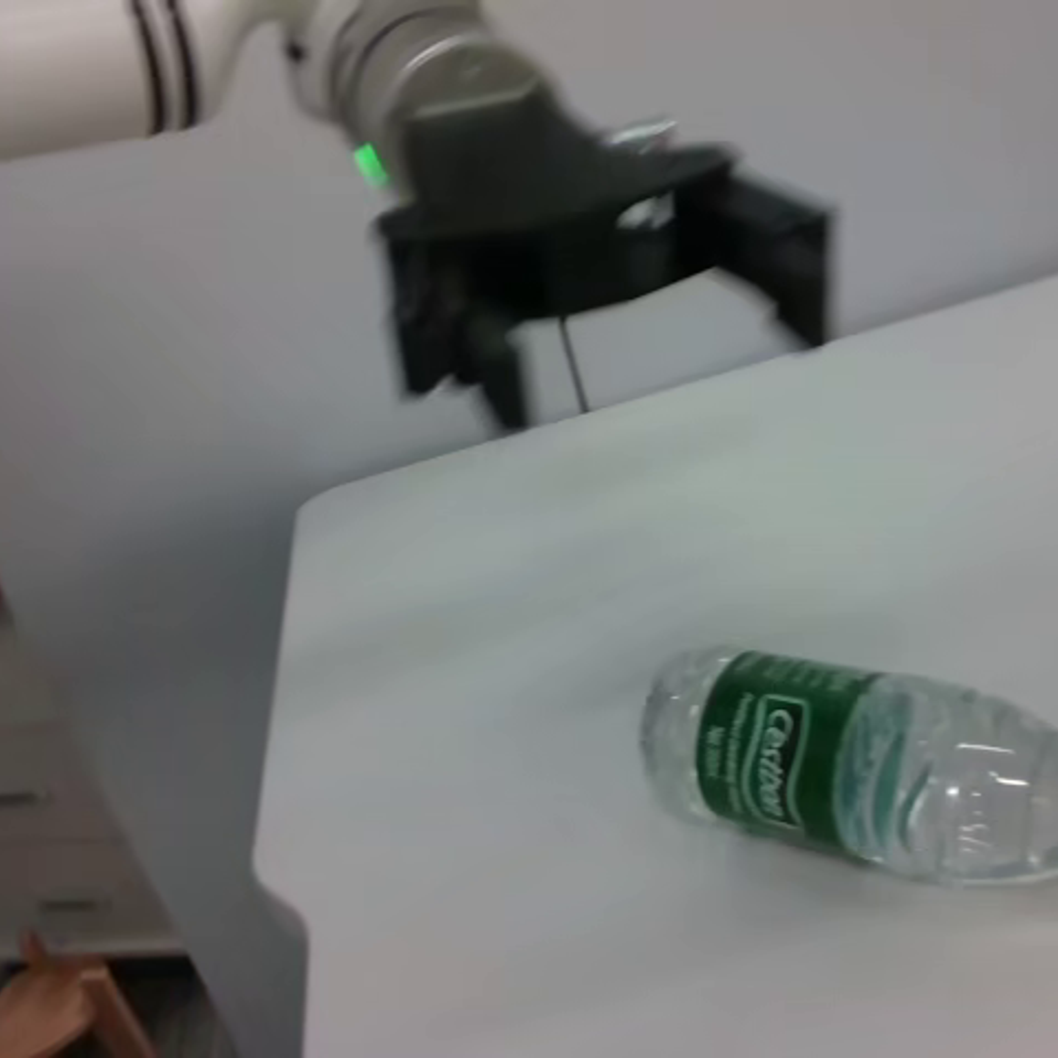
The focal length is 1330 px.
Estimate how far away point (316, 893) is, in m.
0.494
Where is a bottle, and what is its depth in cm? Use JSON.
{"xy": [918, 776], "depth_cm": 39.9}
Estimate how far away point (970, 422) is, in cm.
74.4
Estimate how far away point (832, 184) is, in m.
0.888
